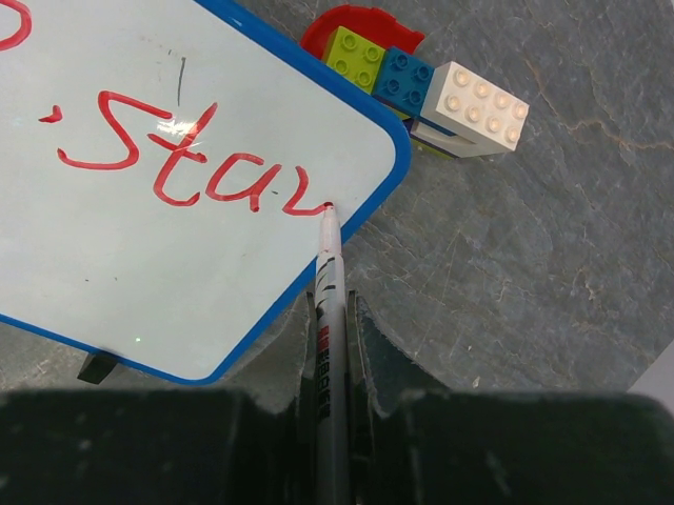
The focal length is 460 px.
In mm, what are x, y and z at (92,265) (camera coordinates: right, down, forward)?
(-116, 6, 216)

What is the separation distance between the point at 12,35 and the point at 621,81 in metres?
0.47

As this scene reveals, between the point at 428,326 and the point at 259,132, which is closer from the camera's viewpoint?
the point at 259,132

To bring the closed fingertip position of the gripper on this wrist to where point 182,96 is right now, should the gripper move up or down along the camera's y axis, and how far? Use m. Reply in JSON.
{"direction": "up", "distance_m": 0.071}

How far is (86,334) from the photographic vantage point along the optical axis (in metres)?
0.25

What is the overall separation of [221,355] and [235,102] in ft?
0.50

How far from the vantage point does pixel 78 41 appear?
0.15 m

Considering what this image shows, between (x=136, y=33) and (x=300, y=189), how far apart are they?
3.01 inches

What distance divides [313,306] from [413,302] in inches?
9.79

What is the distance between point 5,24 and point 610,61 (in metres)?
0.46

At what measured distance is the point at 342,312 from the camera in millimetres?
120

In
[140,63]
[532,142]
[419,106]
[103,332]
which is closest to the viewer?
[140,63]

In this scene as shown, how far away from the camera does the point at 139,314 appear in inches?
9.36

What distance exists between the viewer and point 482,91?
276 millimetres

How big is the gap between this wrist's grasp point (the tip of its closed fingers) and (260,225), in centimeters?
6.3

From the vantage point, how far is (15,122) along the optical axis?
6.59 inches

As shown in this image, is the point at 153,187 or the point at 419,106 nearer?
the point at 153,187

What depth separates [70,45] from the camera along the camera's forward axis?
0.485 ft

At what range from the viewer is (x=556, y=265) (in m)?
0.41

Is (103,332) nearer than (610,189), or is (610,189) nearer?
(103,332)

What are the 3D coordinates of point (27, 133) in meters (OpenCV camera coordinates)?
(-0.116, -0.045, 0.170)

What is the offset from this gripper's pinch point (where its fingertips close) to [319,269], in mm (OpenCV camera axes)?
(-6, -11, 10)

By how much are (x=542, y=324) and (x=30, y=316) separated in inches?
15.62

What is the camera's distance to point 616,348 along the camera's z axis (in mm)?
458

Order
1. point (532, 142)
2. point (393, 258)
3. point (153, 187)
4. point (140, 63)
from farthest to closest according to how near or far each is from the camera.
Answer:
point (532, 142) > point (393, 258) > point (153, 187) > point (140, 63)

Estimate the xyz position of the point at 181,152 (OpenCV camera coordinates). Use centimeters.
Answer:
(-5.9, -3.8, 17.3)

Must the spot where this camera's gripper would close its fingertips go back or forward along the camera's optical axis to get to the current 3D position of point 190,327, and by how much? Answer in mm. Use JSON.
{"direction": "forward", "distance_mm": 94}
